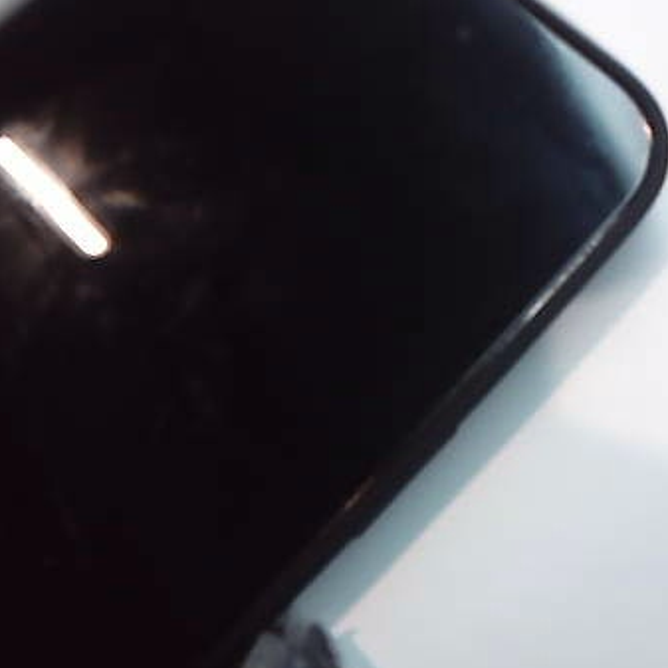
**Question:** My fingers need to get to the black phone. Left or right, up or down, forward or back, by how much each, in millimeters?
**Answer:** 16 to the left, 13 up, 34 forward

